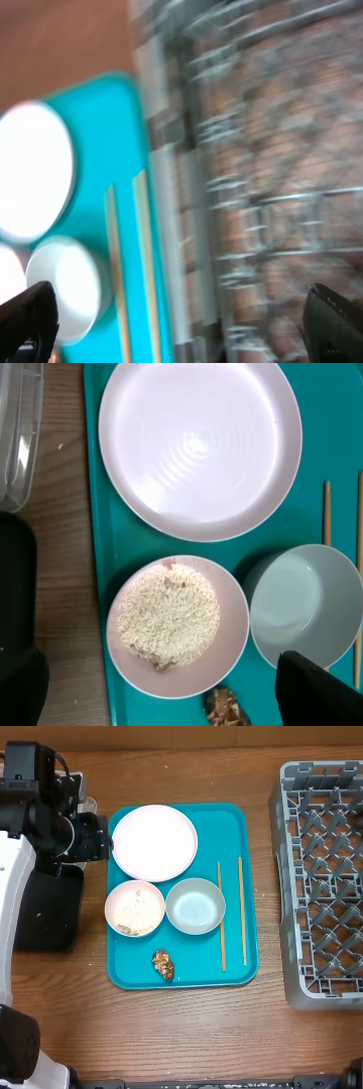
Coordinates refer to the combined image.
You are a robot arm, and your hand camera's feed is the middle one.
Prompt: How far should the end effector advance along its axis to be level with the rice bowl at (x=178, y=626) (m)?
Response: 0.167

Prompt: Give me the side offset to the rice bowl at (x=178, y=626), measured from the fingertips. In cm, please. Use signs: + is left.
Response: -1.4

